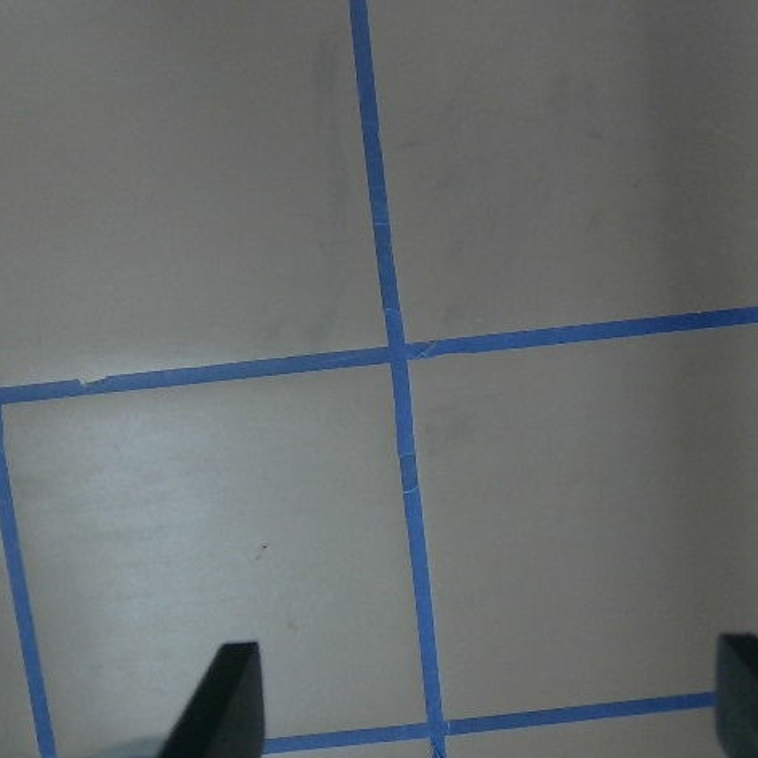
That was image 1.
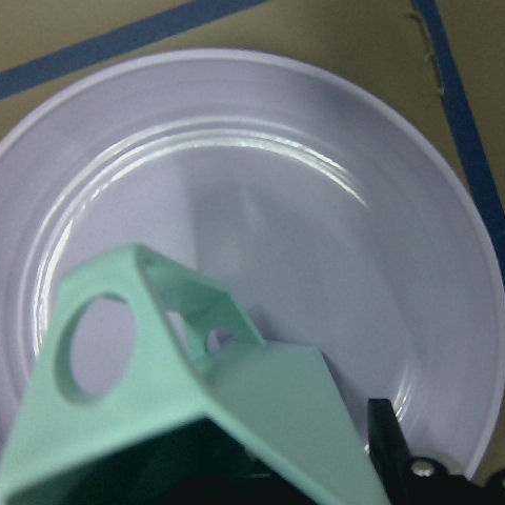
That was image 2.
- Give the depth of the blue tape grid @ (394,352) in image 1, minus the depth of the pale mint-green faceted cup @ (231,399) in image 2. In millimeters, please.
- 348 mm
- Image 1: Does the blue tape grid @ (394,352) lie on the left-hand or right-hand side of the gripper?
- Left
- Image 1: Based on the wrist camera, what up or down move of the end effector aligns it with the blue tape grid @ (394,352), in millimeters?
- Up by 45 mm
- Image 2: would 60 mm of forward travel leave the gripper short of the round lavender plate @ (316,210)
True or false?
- False
